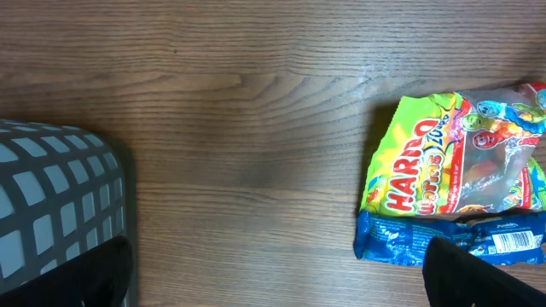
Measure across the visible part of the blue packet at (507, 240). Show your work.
Actual span ~ 4.5 cm
Edge pixels: (506, 217), (508, 264)
Span in pixels = sqrt((508 - 506)**2 + (264 - 217)**2) = 47 px
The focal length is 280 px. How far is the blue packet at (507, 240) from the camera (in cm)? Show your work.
Depth = focal length * actual span / span in pixels = 280 * 4.5 / 47 = 26.8 cm
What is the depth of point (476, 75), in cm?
26.8
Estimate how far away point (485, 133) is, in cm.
24.7
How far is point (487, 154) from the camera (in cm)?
24.8
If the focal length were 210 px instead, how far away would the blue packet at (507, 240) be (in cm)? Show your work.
Depth = focal length * actual span / span in pixels = 210 * 4.5 / 47 = 20.1 cm
